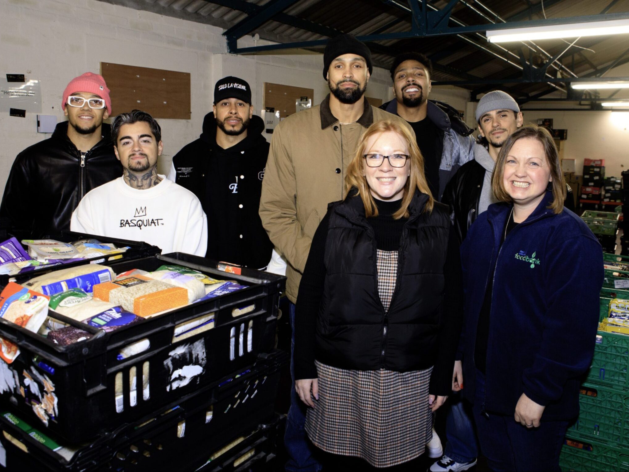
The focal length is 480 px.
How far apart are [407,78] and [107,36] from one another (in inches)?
150

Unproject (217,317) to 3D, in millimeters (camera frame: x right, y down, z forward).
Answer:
(-269, 225, 1334)

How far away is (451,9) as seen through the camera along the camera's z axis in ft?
18.5

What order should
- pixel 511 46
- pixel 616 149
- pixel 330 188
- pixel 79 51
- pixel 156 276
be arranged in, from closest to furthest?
pixel 156 276
pixel 330 188
pixel 79 51
pixel 511 46
pixel 616 149

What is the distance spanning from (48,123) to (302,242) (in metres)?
3.82

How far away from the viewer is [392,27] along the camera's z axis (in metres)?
8.43

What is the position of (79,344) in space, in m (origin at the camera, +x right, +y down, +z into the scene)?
(-0.49, 0.23, 1.02)

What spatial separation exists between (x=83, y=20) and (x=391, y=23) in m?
5.07

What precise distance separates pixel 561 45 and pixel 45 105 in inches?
448

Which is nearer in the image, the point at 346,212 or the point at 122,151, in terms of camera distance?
the point at 346,212

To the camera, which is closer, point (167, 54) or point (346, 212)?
point (346, 212)

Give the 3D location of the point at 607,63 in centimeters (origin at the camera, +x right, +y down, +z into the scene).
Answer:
(926, -545, 1492)

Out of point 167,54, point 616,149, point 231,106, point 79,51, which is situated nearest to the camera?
point 231,106

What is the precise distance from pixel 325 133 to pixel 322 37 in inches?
253

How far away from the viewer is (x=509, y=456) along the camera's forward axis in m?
1.86

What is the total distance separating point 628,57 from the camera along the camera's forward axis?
14.7 metres

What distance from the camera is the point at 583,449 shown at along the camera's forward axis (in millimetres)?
2558

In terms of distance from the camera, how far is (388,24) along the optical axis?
8.18 meters

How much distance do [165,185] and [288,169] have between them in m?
0.62

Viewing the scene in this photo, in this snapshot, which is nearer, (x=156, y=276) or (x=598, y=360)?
(x=156, y=276)

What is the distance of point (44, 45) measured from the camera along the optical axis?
4701mm

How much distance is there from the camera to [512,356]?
1.79 m

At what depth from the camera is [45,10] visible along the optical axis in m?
4.67
